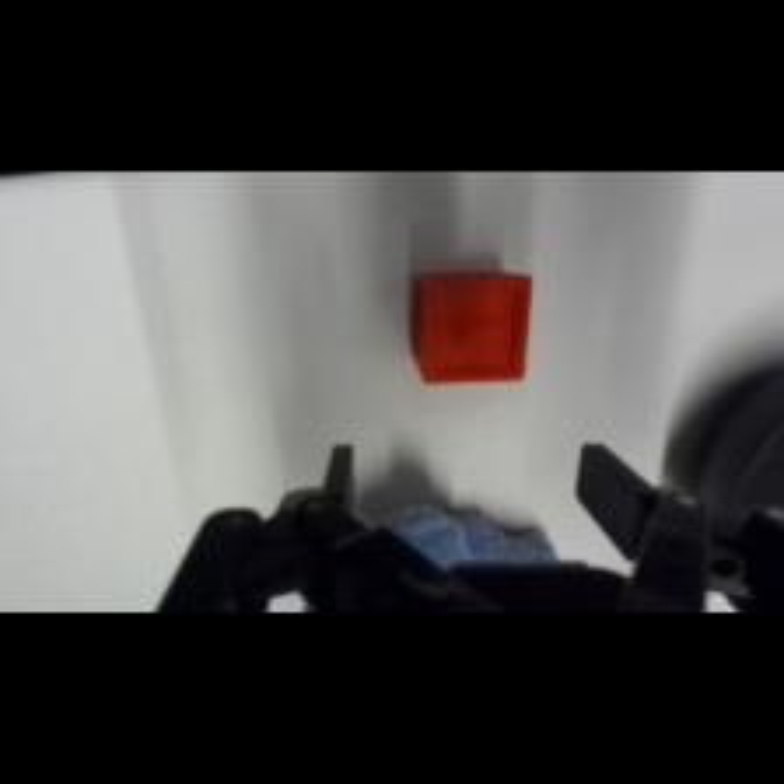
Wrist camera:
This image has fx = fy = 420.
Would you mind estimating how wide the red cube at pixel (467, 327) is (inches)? It's about 2.3 in across.
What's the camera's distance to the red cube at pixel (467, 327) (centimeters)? It's 22.4 cm away.
